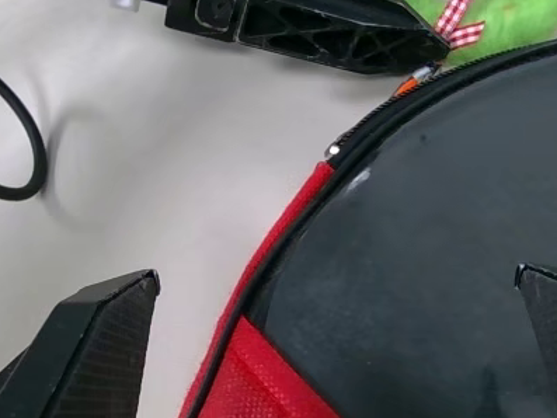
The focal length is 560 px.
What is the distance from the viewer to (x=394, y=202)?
159 mm

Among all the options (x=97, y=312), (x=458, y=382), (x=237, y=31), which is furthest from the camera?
(x=237, y=31)

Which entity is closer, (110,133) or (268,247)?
(268,247)

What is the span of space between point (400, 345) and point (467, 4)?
0.455 ft

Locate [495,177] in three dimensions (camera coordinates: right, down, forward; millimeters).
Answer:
(62, -9, 157)

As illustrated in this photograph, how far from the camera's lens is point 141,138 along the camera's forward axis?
0.741ft

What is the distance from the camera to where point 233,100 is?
0.223m

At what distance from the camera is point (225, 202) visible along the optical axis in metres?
0.195

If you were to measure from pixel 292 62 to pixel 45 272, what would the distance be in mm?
125

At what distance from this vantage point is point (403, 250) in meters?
0.152

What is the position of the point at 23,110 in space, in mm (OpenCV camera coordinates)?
(-113, -44, 245)

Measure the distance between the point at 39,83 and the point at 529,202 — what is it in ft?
0.720

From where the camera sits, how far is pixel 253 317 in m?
0.152

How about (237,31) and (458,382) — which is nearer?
(458,382)

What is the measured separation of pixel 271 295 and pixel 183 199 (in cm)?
6.6

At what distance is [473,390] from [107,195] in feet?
0.488

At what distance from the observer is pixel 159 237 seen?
195 mm

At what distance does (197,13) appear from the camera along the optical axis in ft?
0.635

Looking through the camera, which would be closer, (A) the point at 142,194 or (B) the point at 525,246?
(B) the point at 525,246

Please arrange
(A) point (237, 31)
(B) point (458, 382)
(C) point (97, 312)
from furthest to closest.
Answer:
(A) point (237, 31), (B) point (458, 382), (C) point (97, 312)

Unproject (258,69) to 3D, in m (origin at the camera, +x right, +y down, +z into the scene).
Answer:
(-0.008, -0.057, 0.229)

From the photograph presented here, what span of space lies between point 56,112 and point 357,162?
148mm

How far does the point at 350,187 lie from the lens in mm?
165
